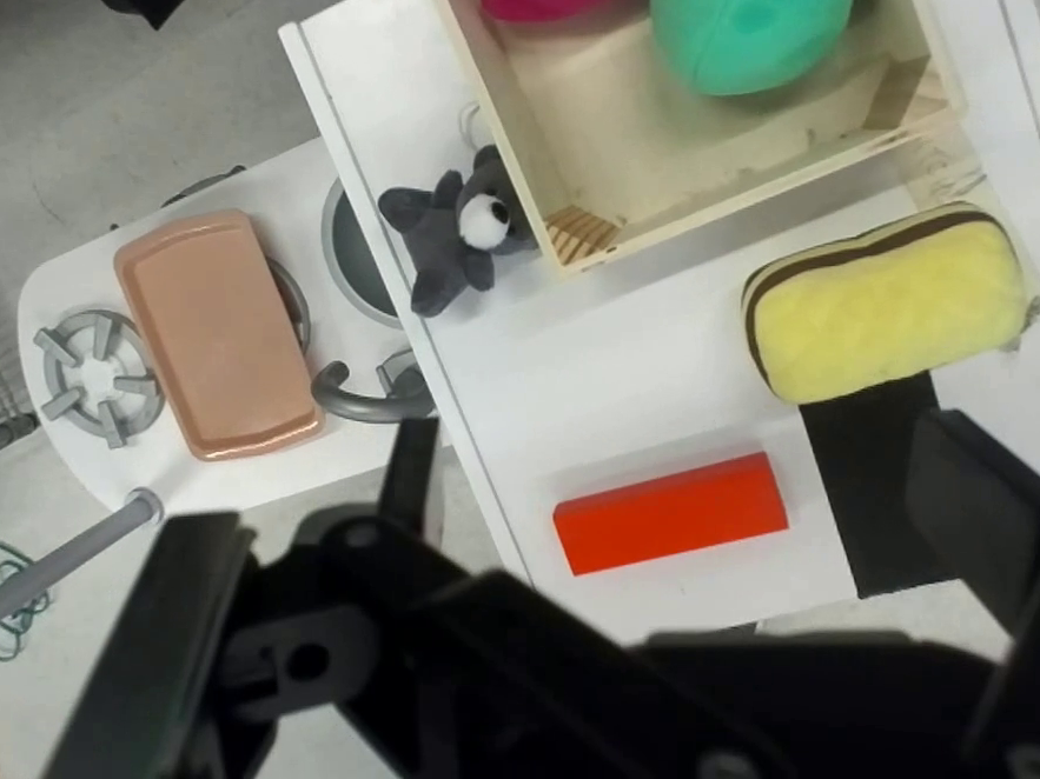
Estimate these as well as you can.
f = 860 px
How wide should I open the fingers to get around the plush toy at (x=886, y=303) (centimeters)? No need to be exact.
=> Looks like 5 cm.
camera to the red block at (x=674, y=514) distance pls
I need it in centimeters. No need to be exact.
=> Maybe 35 cm.
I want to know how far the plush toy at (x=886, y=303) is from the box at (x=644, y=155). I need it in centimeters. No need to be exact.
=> Approximately 11 cm.
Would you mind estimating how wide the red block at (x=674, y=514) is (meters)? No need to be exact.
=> 0.03 m, roughly.
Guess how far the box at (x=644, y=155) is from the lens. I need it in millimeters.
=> The camera is 331 mm from the box at (x=644, y=155).
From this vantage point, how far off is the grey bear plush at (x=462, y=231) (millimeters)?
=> Its depth is about 319 mm.
